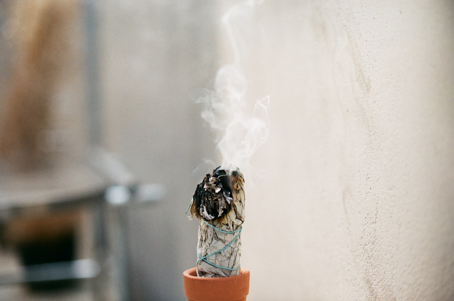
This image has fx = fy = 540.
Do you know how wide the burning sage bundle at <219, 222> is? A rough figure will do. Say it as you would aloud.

Four centimetres

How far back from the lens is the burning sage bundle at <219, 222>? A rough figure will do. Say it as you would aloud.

Forty-four centimetres

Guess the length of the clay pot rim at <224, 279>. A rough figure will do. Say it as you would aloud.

Five centimetres

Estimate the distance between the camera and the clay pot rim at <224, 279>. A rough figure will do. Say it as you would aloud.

Forty-three centimetres

